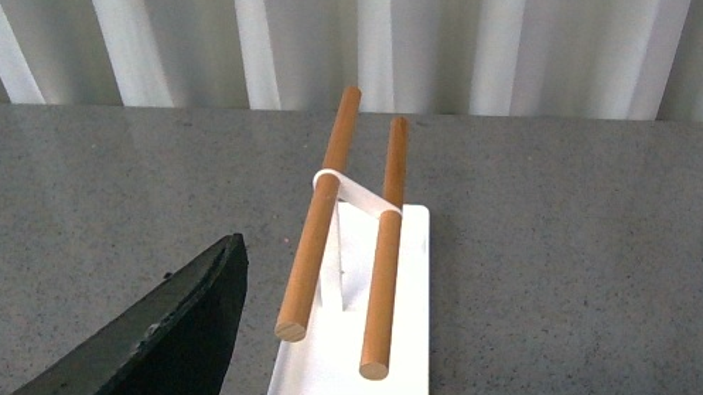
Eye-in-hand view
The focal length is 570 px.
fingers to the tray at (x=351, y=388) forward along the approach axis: 16.7 centimetres
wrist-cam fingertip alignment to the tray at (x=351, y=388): left 5.4 centimetres, down 26.4 centimetres
